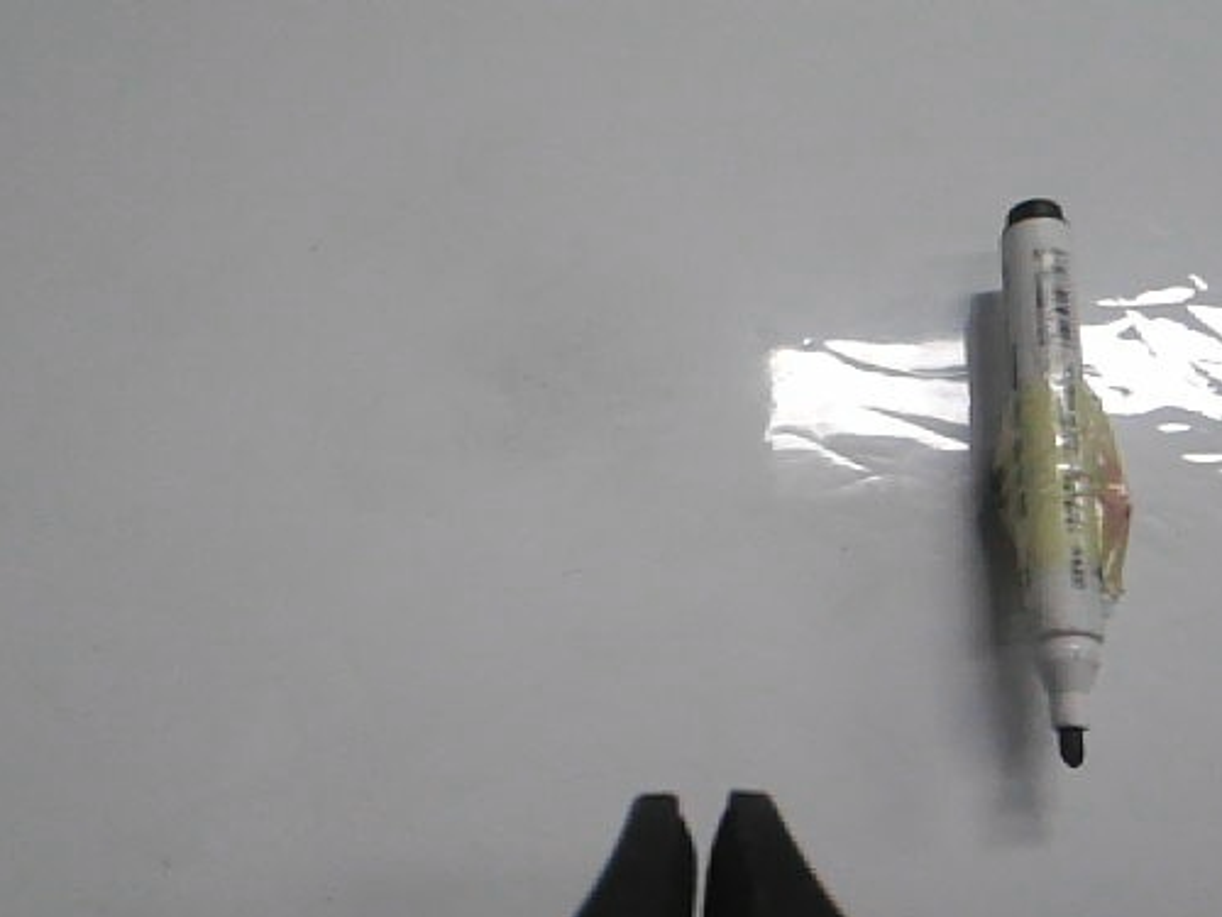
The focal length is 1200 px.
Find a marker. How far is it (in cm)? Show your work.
Location: (1059, 465)
Edge pixels: (1003, 495), (1119, 468)
Size in pixels = √((1119 - 1003)² + (495 - 468)²) = 119 px
Physical size ≈ 2.6 cm
Distance from the camera = focal length · physical size / size in pixels = 1200 · 2.6 / 119 = 26.2 cm
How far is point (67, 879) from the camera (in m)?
0.253
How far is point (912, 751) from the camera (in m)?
0.262
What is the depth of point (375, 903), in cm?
25.1
